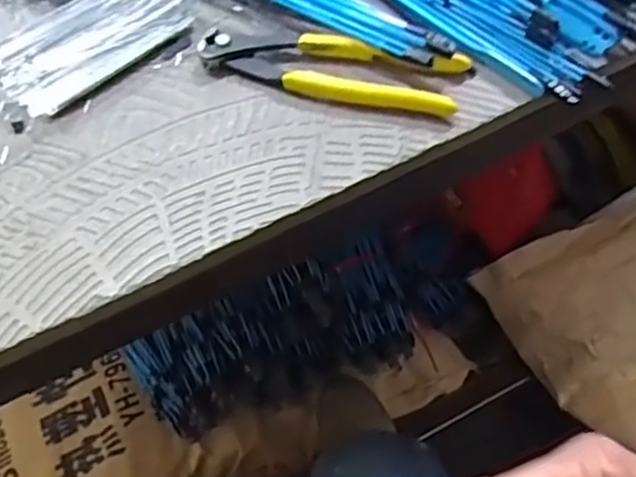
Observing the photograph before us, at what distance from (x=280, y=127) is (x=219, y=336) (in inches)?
16.78

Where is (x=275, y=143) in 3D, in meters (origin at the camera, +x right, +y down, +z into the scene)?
(-0.025, -0.056, 0.402)

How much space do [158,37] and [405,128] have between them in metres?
0.18

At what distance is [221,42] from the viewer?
17.11 inches

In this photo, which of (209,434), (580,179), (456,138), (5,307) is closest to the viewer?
(5,307)

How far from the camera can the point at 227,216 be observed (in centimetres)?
37.6

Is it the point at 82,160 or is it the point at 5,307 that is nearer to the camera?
the point at 5,307

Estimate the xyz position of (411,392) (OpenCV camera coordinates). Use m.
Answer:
(0.127, 0.209, 0.923)

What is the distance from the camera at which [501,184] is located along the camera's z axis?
0.76 metres

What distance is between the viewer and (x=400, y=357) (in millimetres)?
919

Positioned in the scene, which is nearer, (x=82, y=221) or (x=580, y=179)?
(x=82, y=221)

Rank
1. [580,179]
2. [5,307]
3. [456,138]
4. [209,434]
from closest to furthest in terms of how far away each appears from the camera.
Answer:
[5,307] → [456,138] → [209,434] → [580,179]

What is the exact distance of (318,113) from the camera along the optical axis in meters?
0.41

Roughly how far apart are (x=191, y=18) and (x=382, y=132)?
16.7 cm

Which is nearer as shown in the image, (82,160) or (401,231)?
(82,160)

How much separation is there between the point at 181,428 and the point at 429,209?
42.9cm

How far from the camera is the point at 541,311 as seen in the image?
0.85 metres

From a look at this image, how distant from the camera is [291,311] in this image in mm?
818

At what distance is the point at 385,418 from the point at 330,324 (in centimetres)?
15.5

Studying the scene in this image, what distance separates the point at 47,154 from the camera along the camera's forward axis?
41.4 cm

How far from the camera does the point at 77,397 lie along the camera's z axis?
0.91m

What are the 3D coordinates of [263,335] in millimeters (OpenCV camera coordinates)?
(-64, 114, 804)

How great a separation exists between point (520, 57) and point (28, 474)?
0.80 metres
